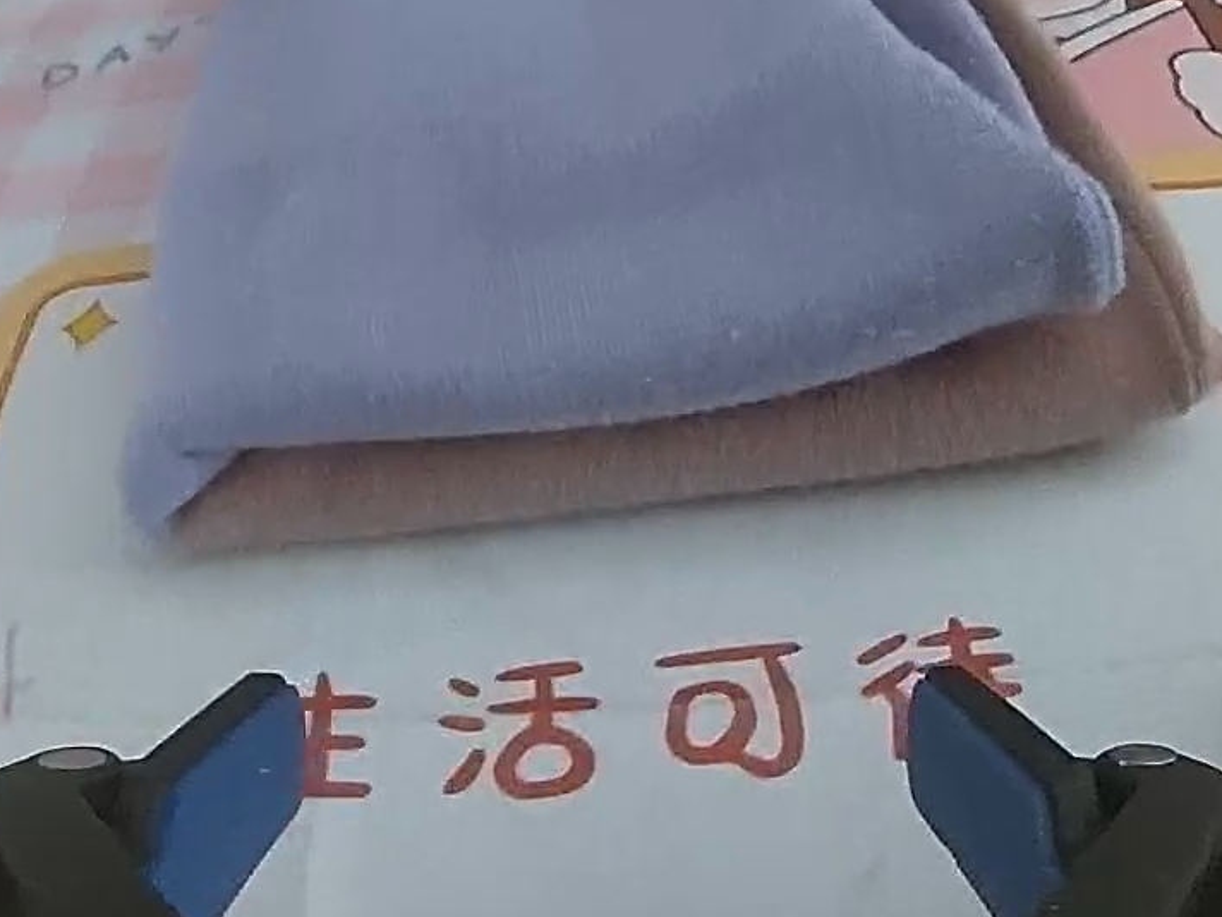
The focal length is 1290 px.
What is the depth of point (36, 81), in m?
0.384
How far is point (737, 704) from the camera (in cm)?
21.2
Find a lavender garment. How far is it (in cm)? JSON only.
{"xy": [629, 126], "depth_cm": 23.9}
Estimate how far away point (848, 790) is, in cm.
19.9
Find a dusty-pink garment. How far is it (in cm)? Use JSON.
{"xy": [1058, 382], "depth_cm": 22.2}
